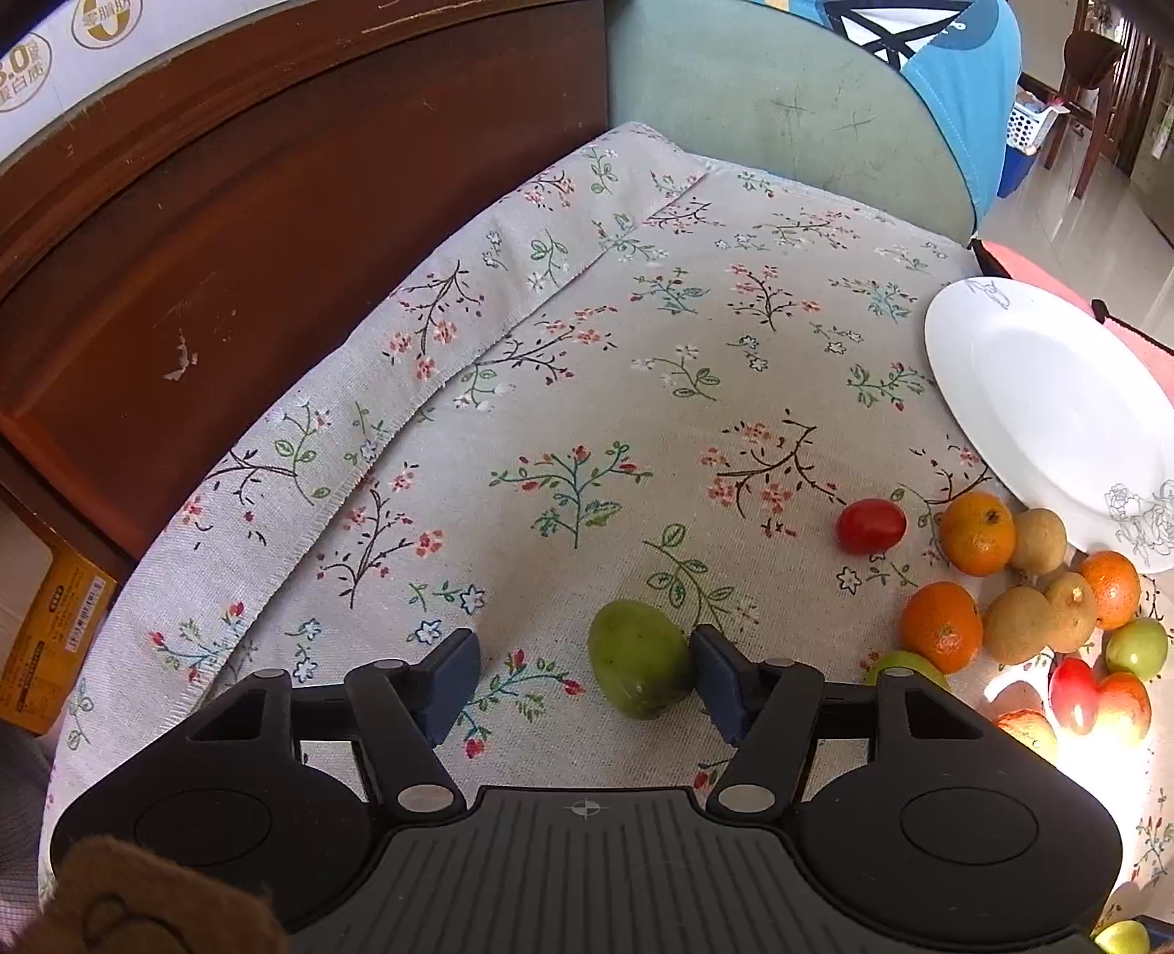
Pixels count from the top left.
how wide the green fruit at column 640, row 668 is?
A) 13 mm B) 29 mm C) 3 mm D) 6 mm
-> B
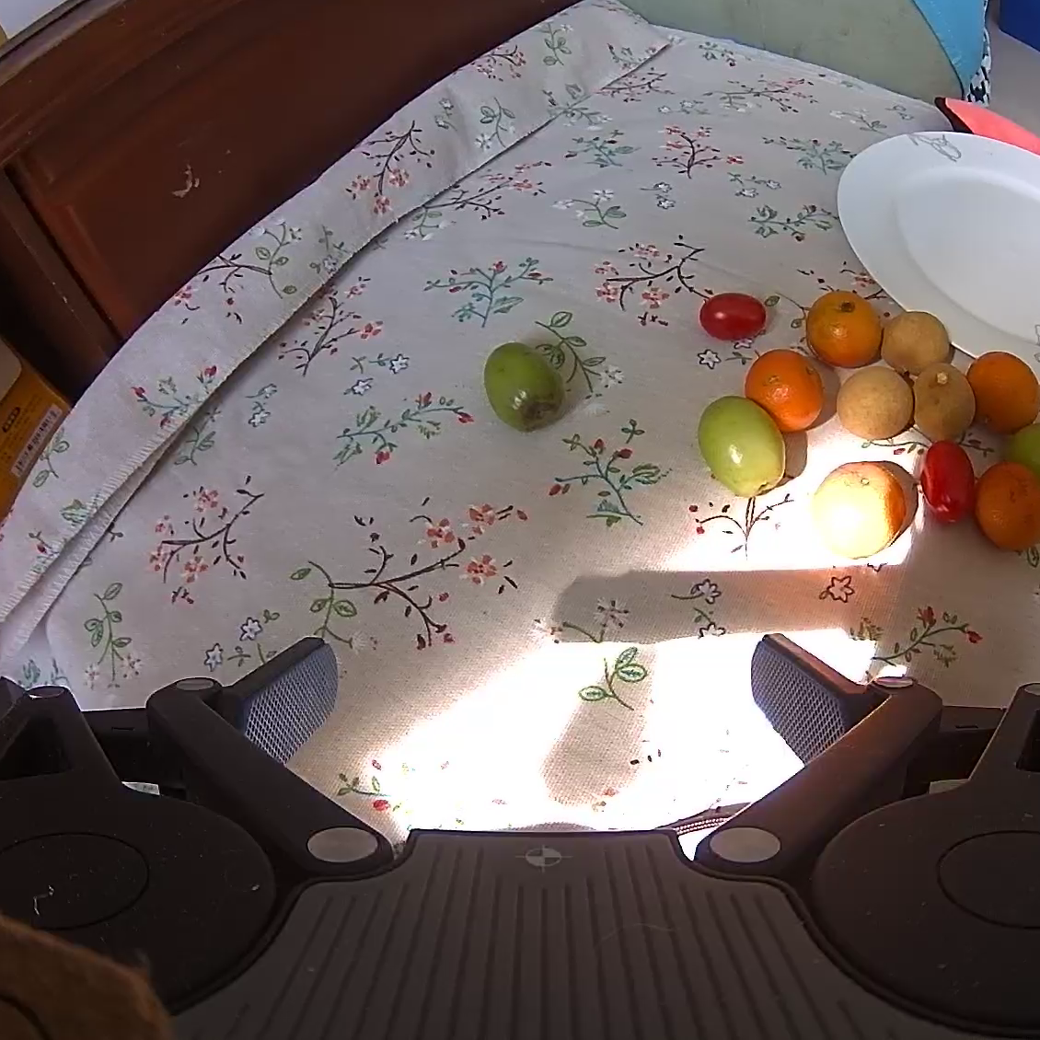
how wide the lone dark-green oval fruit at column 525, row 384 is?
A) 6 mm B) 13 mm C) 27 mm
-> C
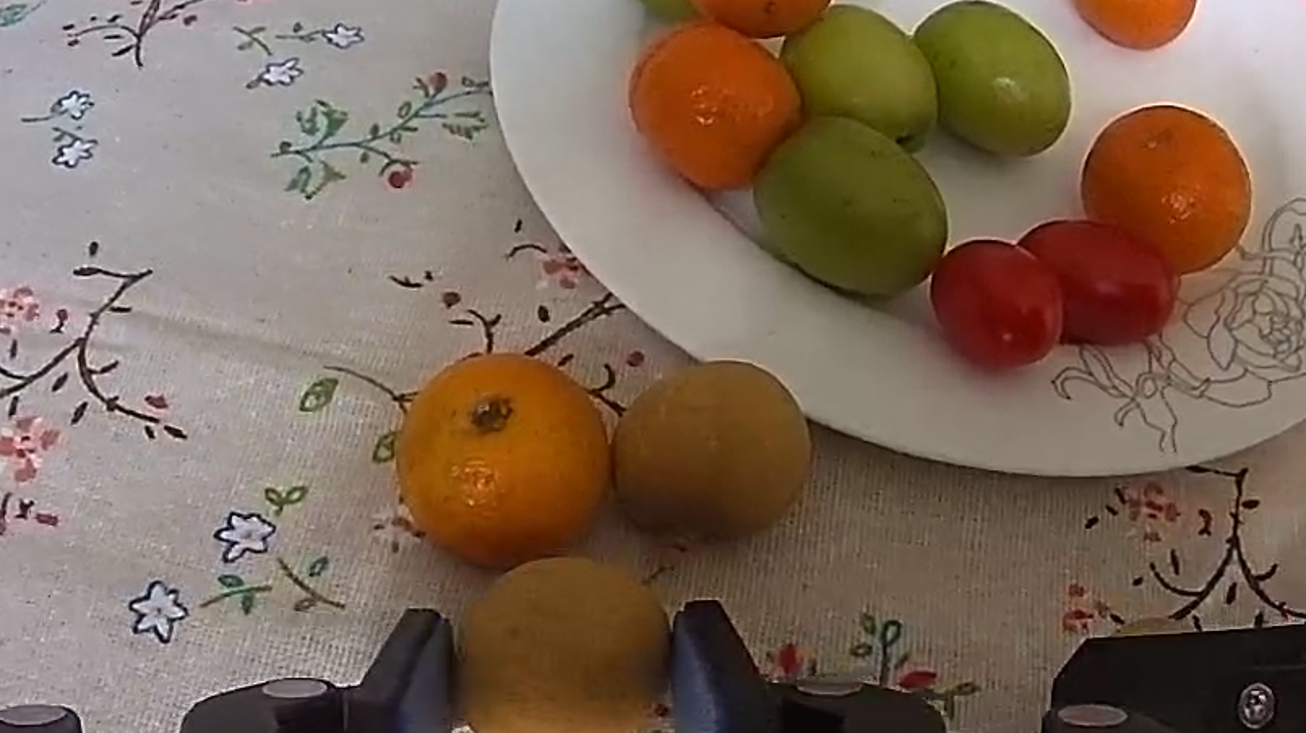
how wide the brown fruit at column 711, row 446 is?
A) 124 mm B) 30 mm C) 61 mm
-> B
